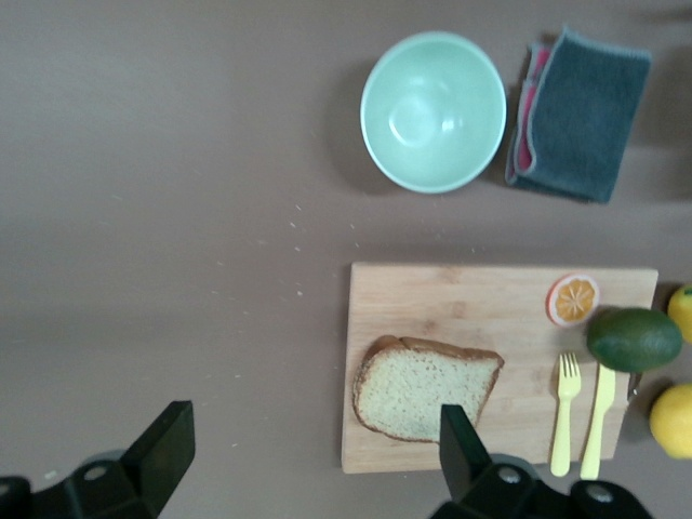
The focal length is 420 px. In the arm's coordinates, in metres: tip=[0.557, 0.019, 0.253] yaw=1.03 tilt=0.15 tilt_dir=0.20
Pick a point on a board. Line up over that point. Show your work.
Board: pixel (465, 314)
Going straight down, the gripper lands at: (308, 265)
Offset right in the image ≈ 0.156 m
Offset up in the image ≈ -0.054 m
Image right, in the arm's axes = (cos(yaw), sin(yaw)) = (cos(1.03), sin(1.03)) = (0.515, 0.857)
Image up, in the arm's axes = (-sin(yaw), cos(yaw)) = (-0.857, 0.515)
Move = offset right × image right + offset up × image up = 0.156 × (0.515, 0.857) + (-0.054) × (-0.857, 0.515) = (0.127, 0.106) m
Target = tip + move = (0.557, 0.019) + (0.127, 0.106) = (0.684, 0.125) m
Length of the move = √(0.127² + 0.106²) = 0.165 m
Already lined up (within 0.02 m)? 0.165 ≥ 0.02, so no
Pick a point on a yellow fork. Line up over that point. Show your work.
Yellow fork: pixel (562, 411)
Going straight down, the gripper lands at: (308, 265)
Offset right in the image ≈ 0.277 m
Offset up in the image ≈ -0.177 m
Image right, in the arm's axes = (cos(yaw), sin(yaw)) = (cos(1.03), sin(1.03)) = (0.515, 0.857)
Image up, in the arm's axes = (-sin(yaw), cos(yaw)) = (-0.857, 0.515)
Move = offset right × image right + offset up × image up = 0.277 × (0.515, 0.857) + (-0.177) × (-0.857, 0.515) = (0.294, 0.146) m
Target = tip + move = (0.557, 0.019) + (0.294, 0.146) = (0.851, 0.165) m
Length of the move = √(0.294² + 0.146²) = 0.328 m
Already lined up (within 0.02 m)? 0.328 ≥ 0.02, so no
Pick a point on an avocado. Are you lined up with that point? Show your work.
Avocado: pixel (635, 338)
Going straight down, the gripper lands at: (308, 265)
Offset right in the image ≈ 0.302 m
Offset up in the image ≈ -0.068 m
Image right, in the arm's axes = (cos(yaw), sin(yaw)) = (cos(1.03), sin(1.03)) = (0.515, 0.857)
Image up, in the arm's axes = (-sin(yaw), cos(yaw)) = (-0.857, 0.515)
Move = offset right × image right + offset up × image up = 0.302 × (0.515, 0.857) + (-0.068) × (-0.857, 0.515) = (0.214, 0.224) m
Target = tip + move = (0.557, 0.019) + (0.214, 0.224) = (0.771, 0.243) m
Length of the move = √(0.214² + 0.224²) = 0.310 m
Lined up (within 0.02 m)? 0.310 ≥ 0.02, so no
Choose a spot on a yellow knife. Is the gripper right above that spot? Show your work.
Yellow knife: pixel (597, 415)
Going straight down, the gripper lands at: (308, 265)
Offset right in the image ≈ 0.321 m
Offset up in the image ≈ -0.186 m
Image right, in the arm's axes = (cos(yaw), sin(yaw)) = (cos(1.03), sin(1.03)) = (0.515, 0.857)
Image up, in the arm's axes = (-sin(yaw), cos(yaw)) = (-0.857, 0.515)
Move = offset right × image right + offset up × image up = 0.321 × (0.515, 0.857) + (-0.186) × (-0.857, 0.515) = (0.325, 0.179) m
Target = tip + move = (0.557, 0.019) + (0.325, 0.179) = (0.882, 0.198) m
Length of the move = √(0.325² + 0.179²) = 0.371 m
Lined up (within 0.02 m)? 0.371 ≥ 0.02, so no
